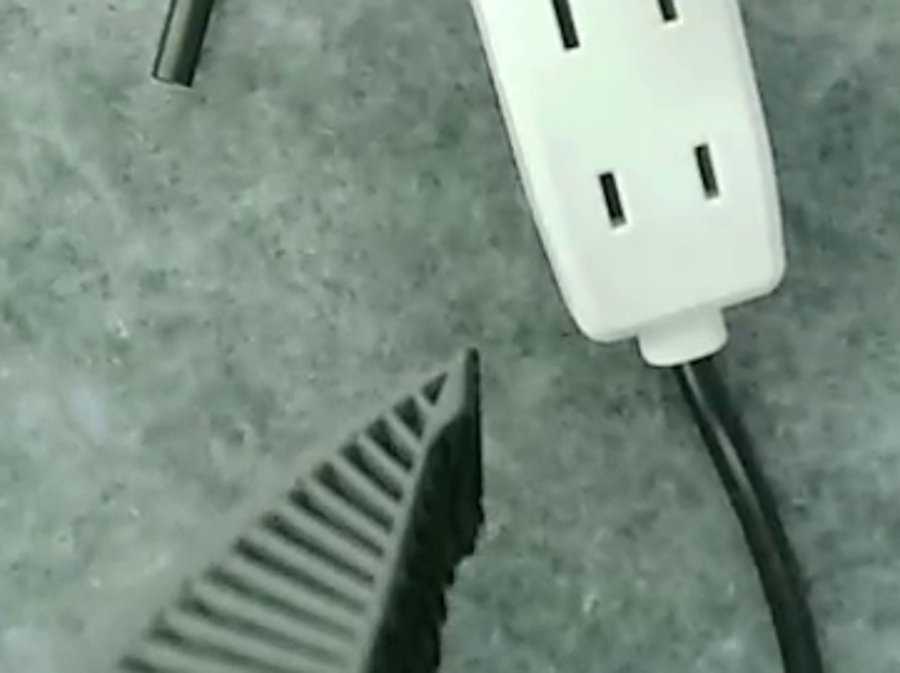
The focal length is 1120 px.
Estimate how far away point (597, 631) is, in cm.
15.7
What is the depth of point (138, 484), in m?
0.148
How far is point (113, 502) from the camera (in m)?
0.148
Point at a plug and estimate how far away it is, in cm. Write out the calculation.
Pixel: (609, 21)
Opposite edges: (521, 174), (760, 112)
Span in pixels = sqrt((760 - 521)^2 + (174 - 112)^2) = 247 px
Actual span ≈ 3.0 cm
Depth = focal length * actual span / span in pixels = 1120 * 3.0 / 247 = 13.6 cm
